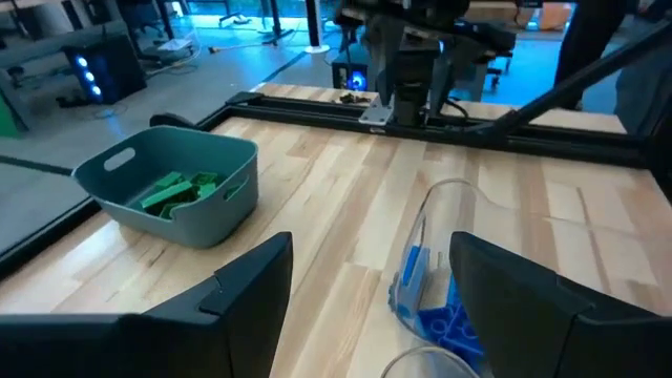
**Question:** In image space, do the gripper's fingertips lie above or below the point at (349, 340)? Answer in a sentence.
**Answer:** The gripper's fingertips appear above the point at (349, 340) in the photo.

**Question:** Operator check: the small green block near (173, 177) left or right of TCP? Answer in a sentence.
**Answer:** With the gripper as reference, the small green block near (173, 177) sits to the left.

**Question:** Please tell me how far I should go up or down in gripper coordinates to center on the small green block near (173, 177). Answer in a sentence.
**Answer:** In the gripper's frame, the vertical correction needed to align with the small green block near (173, 177) is 9.0 cm down.

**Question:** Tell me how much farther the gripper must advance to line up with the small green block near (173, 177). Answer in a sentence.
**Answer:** The remaining forward travel before the fingers are even with the small green block near (173, 177) is 36.0 cm.

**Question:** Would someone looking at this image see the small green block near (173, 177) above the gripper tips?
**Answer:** Yes.

